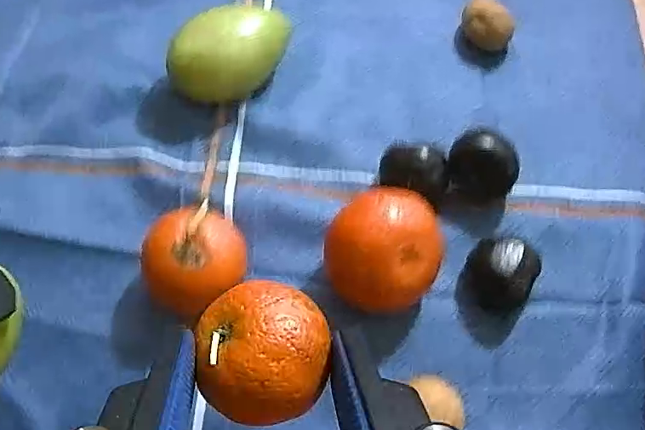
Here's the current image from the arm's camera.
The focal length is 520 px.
Input: Ranking the green fruit at pixel (224, 50) and the orange at pixel (266, 376) by distance from the camera, which comes out farther?
Output: I'd go with the green fruit.
Input: the green fruit at pixel (224, 50) broader than 3.5 cm
Answer yes or no.
Output: Yes
